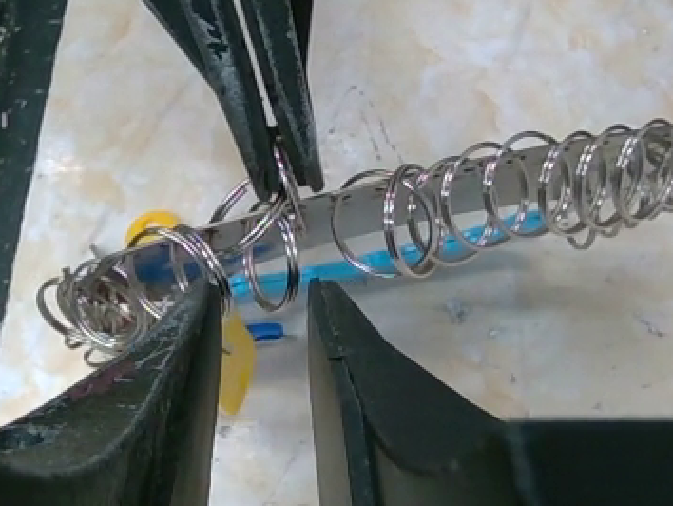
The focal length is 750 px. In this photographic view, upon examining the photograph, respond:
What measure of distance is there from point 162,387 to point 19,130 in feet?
0.842

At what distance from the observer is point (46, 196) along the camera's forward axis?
282mm

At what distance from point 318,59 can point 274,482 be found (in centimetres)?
16.2

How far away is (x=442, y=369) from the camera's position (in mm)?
260

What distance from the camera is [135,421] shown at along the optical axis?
7.9 cm

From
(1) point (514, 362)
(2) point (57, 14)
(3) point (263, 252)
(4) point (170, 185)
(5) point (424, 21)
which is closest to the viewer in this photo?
(3) point (263, 252)

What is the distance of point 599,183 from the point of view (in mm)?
168

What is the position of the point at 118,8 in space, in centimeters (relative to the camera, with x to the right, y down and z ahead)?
(-9.4, -10.6, 31.0)

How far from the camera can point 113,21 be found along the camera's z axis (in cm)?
30.8

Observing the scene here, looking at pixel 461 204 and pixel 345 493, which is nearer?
pixel 345 493

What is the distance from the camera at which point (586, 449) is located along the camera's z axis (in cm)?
3.6

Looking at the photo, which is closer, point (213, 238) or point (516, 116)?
point (213, 238)

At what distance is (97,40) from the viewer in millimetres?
305

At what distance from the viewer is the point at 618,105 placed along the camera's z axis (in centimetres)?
29.1

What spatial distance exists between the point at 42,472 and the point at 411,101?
26.6 cm

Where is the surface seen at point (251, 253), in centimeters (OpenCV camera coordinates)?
(-1.8, 0.0, 16.0)

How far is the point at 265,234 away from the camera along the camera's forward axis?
0.157 metres

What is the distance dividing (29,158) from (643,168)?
0.786 ft

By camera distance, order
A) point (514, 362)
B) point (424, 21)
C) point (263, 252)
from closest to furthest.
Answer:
point (263, 252) → point (514, 362) → point (424, 21)

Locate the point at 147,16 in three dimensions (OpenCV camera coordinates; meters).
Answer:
(-0.081, -0.102, 0.309)

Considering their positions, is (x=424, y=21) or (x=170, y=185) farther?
(x=424, y=21)

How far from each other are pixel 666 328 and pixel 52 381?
8.38 inches

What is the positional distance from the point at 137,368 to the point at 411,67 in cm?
22.7
